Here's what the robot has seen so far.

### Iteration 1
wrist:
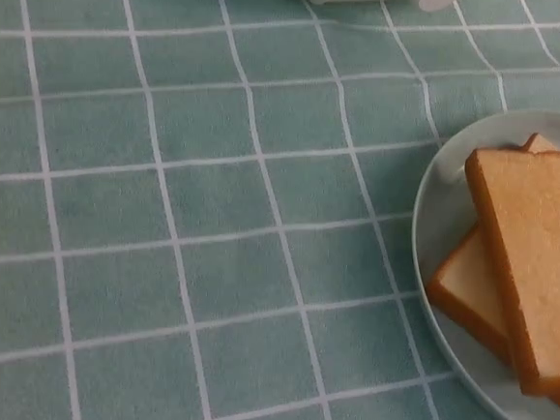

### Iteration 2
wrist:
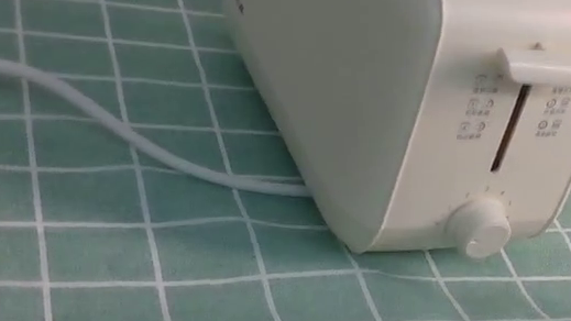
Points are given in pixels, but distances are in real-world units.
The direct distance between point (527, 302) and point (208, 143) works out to 7.6 inches.
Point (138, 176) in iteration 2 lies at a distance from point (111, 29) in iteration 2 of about 5.4 inches.
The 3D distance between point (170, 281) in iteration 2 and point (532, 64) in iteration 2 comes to 7.6 inches.
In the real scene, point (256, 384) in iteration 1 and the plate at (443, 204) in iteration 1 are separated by 5.1 inches, point to point.
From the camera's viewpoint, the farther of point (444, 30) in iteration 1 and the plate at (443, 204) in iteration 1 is point (444, 30) in iteration 1.
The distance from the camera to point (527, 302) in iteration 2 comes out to 20.2 inches.
